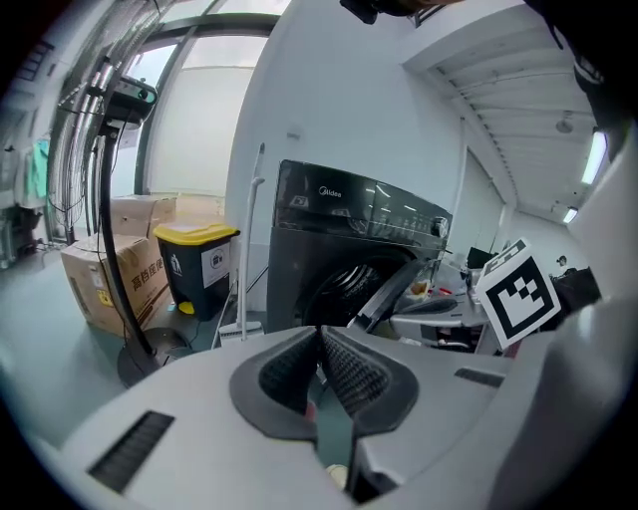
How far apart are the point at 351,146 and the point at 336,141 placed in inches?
5.06

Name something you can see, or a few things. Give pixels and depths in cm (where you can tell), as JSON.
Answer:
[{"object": "machine", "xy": [349, 239], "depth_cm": 34.0}, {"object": "door", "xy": [390, 294]}]

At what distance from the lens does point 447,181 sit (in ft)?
4.783

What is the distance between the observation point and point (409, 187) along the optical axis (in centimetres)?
130.1

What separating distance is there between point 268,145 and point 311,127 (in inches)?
13.21

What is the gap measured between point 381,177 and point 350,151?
0.355 m

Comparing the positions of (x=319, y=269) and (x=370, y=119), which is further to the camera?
(x=370, y=119)

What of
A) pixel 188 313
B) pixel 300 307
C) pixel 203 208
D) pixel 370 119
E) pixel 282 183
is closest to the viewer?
pixel 282 183

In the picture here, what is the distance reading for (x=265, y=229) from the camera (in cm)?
103.9

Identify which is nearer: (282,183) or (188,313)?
(282,183)

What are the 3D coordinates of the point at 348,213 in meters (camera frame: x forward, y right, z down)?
(0.319, 0.059, -0.086)

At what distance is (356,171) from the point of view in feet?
3.599

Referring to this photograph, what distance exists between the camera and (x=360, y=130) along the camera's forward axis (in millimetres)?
993

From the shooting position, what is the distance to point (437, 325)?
4.81 inches

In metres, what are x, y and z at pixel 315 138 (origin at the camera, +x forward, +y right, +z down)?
(0.932, -0.042, -0.825)

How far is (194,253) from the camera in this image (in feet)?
2.151

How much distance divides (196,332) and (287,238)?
0.980 meters

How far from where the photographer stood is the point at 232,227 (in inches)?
37.59
